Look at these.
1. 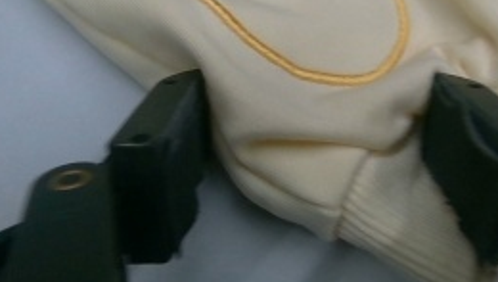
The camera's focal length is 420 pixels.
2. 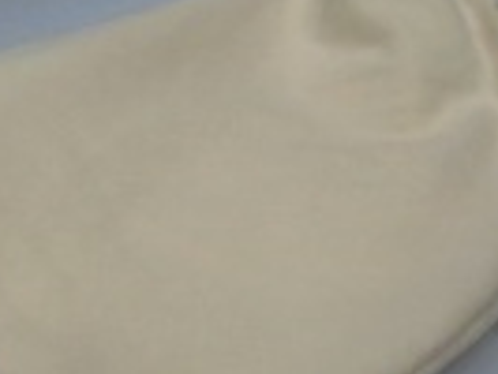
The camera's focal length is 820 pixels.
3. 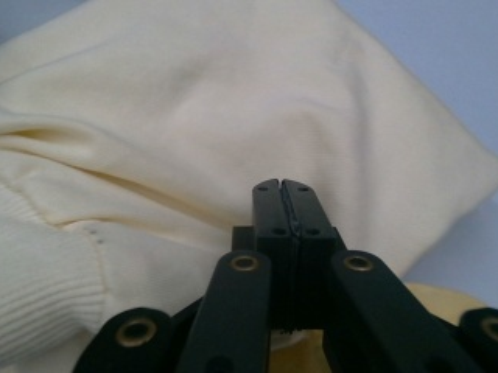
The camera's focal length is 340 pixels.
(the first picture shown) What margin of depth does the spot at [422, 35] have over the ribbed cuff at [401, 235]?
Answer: 2.4 centimeters
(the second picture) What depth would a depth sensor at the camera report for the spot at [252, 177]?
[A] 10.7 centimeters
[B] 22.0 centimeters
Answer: [B] 22.0 centimeters
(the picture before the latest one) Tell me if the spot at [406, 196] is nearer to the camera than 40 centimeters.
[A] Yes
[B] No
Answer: [A] Yes
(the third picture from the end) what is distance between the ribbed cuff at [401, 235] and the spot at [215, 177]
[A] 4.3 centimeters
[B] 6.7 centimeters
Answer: [A] 4.3 centimeters
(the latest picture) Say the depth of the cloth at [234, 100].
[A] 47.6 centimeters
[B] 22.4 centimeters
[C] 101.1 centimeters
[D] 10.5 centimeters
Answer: [D] 10.5 centimeters
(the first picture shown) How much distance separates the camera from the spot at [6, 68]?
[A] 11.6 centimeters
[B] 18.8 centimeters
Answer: [A] 11.6 centimeters
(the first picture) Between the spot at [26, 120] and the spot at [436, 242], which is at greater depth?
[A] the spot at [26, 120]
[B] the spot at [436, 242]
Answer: [A] the spot at [26, 120]
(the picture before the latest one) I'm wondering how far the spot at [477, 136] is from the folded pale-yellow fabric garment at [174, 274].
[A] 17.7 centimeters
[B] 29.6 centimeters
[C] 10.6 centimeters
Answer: [C] 10.6 centimeters
